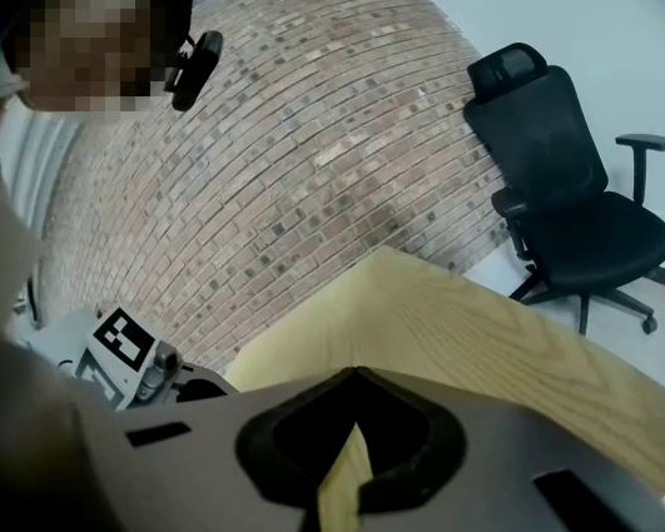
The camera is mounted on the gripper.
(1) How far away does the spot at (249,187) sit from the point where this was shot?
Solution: about 68.0 centimeters
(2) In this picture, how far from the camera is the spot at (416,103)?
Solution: about 58.9 centimeters
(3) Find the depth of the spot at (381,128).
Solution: about 62.4 centimeters
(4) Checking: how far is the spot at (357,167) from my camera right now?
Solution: about 66.3 centimeters
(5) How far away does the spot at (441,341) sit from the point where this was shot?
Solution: about 14.6 centimeters
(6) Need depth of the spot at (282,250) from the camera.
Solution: about 74.1 centimeters
